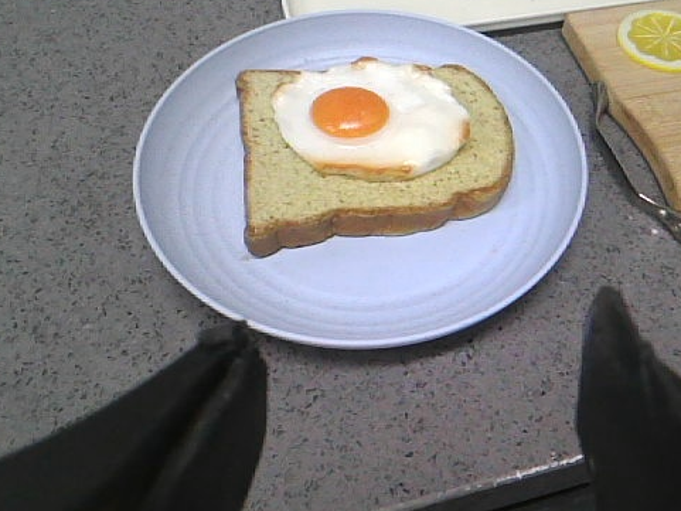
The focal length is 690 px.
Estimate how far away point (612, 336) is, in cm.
10.4
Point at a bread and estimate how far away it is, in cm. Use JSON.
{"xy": [296, 207], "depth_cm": 33.7}
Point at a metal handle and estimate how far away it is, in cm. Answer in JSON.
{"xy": [673, 218], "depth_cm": 35.8}
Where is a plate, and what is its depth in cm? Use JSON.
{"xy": [374, 292], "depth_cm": 33.3}
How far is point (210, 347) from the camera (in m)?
0.097
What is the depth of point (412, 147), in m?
0.348
